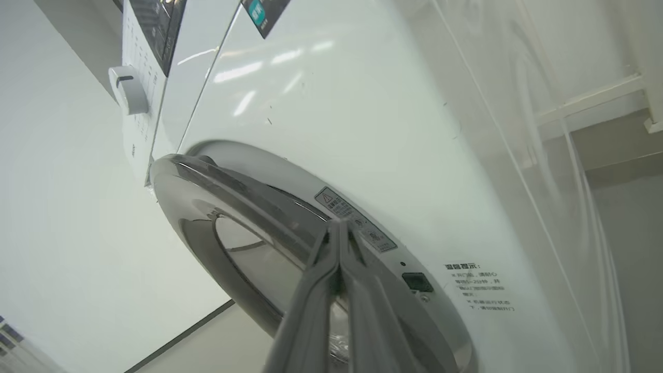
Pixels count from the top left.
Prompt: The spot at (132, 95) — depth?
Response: Approximately 255 mm.

